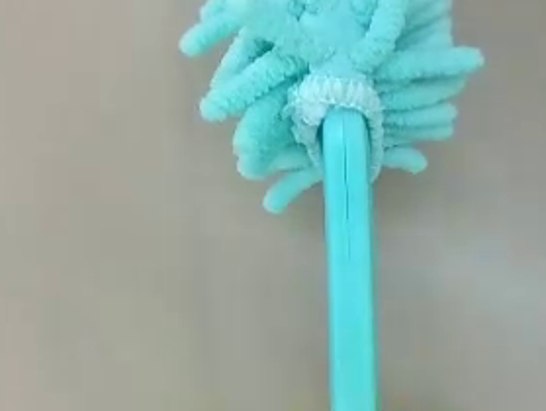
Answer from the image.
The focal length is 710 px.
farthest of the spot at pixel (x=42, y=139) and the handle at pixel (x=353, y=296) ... The spot at pixel (x=42, y=139).
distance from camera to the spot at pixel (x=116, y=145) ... 0.34 m.
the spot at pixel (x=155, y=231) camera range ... 0.33 m.
